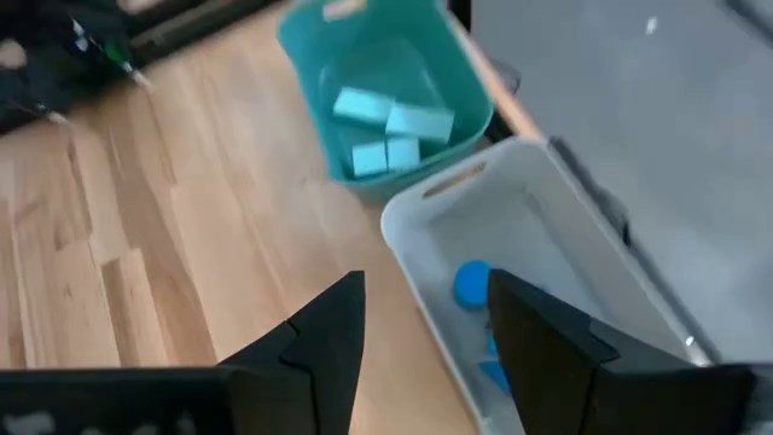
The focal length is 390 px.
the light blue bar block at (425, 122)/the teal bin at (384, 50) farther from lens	the teal bin
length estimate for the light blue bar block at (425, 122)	0.061 m
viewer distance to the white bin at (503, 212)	0.367 m
